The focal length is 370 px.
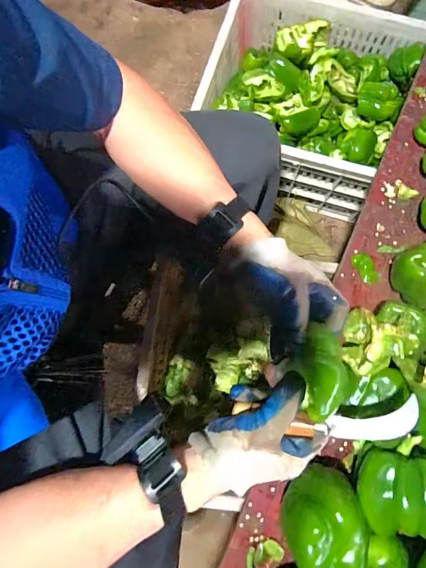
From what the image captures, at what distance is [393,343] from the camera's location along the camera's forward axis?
1.393 ft

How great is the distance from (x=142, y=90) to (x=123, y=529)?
403 millimetres

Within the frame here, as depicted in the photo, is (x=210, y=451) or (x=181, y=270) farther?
(x=181, y=270)

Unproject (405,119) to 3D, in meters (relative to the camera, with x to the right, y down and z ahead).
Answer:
(0.316, -0.270, 0.533)

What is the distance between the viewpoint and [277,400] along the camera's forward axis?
0.369m

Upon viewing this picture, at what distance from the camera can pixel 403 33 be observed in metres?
0.626

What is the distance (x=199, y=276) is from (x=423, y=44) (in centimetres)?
64.4

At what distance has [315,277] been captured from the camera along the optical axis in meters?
0.383

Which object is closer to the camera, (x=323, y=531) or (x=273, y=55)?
(x=323, y=531)

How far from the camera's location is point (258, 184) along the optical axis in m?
0.447

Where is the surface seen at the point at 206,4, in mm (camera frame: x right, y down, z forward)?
(-21, -781, 914)

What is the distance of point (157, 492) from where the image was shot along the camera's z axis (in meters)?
0.363

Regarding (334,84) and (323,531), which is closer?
(323,531)

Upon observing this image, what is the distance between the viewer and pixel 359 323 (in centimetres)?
45.5

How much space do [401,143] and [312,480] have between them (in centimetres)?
48.8

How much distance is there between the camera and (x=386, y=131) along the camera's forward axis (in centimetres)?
65.9

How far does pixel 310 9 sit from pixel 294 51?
160 millimetres

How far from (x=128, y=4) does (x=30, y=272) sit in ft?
3.395

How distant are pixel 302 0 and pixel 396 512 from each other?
33.53 inches

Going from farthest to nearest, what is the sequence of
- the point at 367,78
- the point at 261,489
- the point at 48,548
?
1. the point at 367,78
2. the point at 261,489
3. the point at 48,548

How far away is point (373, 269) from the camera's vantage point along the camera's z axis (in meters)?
0.504

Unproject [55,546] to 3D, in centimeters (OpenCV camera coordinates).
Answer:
(-12.1, 20.1, 34.6)

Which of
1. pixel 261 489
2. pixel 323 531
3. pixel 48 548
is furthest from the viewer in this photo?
pixel 261 489
